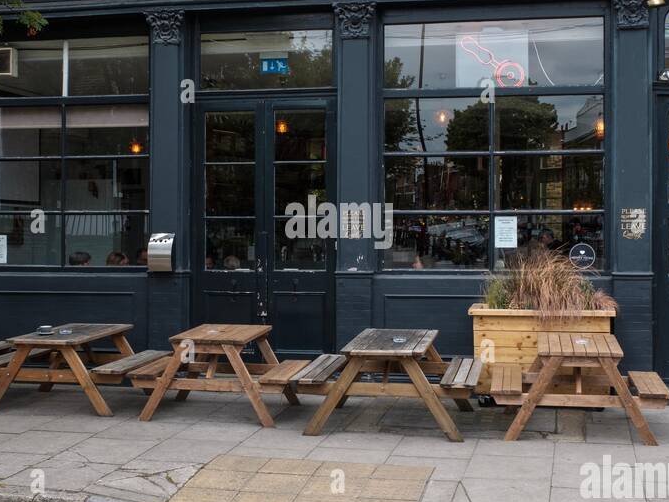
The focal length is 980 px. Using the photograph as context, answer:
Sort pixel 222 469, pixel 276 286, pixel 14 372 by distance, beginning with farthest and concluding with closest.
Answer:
1. pixel 276 286
2. pixel 14 372
3. pixel 222 469

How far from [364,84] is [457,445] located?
4267mm

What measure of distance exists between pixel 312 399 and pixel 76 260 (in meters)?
3.38

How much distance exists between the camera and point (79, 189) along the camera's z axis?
11.4 metres

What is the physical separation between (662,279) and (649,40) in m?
2.44

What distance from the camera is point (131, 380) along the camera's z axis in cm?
900

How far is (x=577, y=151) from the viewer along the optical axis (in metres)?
10.3

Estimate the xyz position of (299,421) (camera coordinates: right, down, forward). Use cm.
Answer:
(-32, 156, 897)

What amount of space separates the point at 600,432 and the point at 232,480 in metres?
3.43

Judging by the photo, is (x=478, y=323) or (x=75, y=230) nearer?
(x=478, y=323)

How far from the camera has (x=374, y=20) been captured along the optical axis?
10592mm

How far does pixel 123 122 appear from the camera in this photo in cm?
1134

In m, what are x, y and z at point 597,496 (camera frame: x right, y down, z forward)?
(1.77, 1.65, 6.58)

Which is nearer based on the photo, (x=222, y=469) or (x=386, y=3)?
(x=222, y=469)

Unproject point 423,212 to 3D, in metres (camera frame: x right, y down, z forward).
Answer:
(0.96, -0.41, 10.58)

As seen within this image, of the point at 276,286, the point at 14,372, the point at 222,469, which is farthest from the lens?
the point at 276,286

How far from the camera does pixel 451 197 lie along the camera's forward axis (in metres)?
10.5

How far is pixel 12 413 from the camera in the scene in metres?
9.34

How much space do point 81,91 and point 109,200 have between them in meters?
1.32

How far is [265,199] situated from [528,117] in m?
2.99

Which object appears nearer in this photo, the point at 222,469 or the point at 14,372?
the point at 222,469

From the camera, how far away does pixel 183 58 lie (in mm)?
11049

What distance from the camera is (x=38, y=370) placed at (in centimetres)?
937
